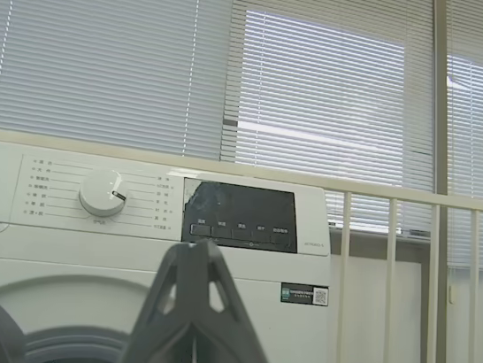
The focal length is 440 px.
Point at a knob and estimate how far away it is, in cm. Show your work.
Position in the image: (102, 188)
Edge pixels: (79, 193), (126, 193)
Apparent span = 126 - 79 = 47 px
Physical span: about 5.0 cm
Depth = focal length * physical span / apparent span = 440 * 5.0 / 47 = 46.8 cm
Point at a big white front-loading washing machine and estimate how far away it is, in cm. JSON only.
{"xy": [50, 223], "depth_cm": 46.5}
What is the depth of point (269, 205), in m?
0.531
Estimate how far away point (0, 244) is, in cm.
44.9
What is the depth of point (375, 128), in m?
1.532
